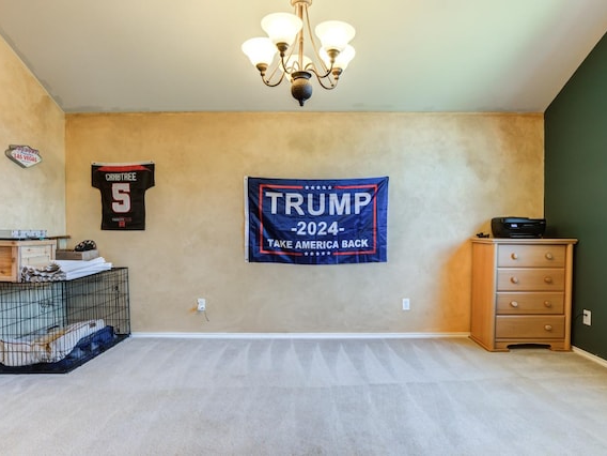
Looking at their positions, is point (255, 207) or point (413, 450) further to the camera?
point (255, 207)

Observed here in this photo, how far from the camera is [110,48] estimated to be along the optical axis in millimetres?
2735

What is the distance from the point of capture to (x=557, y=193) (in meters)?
3.35

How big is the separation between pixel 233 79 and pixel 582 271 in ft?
11.7

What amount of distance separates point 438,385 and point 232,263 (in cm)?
211

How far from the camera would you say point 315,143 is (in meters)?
3.46

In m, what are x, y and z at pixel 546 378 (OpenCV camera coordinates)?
(1.82, 1.12, 2.59)

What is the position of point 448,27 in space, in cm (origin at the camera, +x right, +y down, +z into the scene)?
(111, -154, 264)

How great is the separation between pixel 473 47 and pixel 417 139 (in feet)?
3.03

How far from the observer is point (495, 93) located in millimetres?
3245

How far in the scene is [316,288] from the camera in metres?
3.47

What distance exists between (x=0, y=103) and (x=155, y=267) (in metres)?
1.85

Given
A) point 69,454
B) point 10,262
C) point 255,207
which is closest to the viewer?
point 69,454

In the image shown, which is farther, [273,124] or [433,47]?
[273,124]

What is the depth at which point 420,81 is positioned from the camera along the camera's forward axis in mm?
3107

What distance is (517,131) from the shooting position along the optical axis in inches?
138

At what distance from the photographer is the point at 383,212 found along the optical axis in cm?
344

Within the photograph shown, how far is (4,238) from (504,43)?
4.22m

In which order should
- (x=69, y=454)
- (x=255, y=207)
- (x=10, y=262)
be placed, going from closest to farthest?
(x=69, y=454) < (x=10, y=262) < (x=255, y=207)

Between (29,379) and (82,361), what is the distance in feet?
1.15

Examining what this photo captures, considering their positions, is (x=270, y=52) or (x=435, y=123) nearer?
(x=270, y=52)

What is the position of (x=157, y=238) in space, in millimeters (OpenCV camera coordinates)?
(-1502, 104, 3445)

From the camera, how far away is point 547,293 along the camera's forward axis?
3145mm
